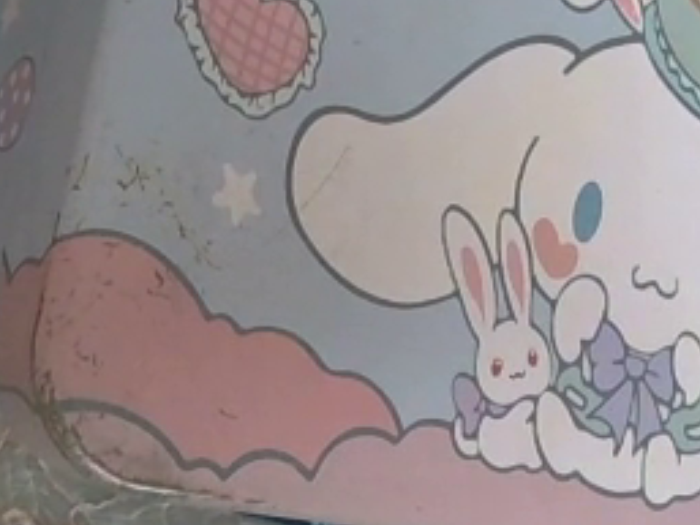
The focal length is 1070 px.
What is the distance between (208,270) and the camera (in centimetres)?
11.1

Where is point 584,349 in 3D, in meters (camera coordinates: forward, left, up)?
(0.148, -0.032, -0.012)

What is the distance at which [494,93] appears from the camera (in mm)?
136

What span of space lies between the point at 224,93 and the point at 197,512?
0.107m

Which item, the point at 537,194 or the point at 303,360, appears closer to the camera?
the point at 303,360

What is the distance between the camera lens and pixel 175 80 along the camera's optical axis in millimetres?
109

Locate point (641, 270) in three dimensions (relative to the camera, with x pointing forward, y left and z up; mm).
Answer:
(155, -41, -2)

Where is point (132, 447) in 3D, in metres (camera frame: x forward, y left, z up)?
(0.106, 0.022, -0.019)

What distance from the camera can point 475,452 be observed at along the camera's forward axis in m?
0.136

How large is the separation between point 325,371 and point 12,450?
0.078m

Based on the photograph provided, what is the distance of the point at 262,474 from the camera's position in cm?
11.5

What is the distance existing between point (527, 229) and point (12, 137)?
0.211 ft

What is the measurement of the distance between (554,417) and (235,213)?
57 mm

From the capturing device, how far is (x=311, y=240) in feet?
0.391

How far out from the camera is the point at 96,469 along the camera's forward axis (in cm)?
10.4

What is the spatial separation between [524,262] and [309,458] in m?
0.040

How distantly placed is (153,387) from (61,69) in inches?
1.31

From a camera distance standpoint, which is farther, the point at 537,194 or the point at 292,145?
the point at 537,194

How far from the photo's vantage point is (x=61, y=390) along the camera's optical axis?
0.102m

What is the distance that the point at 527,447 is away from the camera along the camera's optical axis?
5.57 inches
